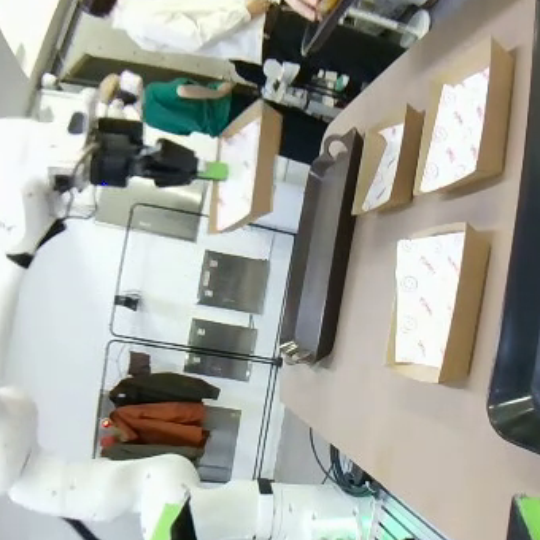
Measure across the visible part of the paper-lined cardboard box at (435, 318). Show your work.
Physical size ≈ 15.2 cm
Opposite edges: (428, 382), (446, 226)
Apparent size = √((446 - 428)² + (382 - 226)²) = 157 px
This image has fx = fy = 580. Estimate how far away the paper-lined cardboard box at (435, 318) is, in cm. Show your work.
Distance = focal length × physical size / apparent size = 580 × 15.2 / 157 = 56.2 cm
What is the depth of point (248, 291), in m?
4.151
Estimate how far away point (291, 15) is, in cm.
210.2
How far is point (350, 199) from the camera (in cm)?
87.4
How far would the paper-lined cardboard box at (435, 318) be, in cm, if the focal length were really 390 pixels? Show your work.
Distance = focal length × physical size / apparent size = 390 × 15.2 / 157 = 37.8 cm
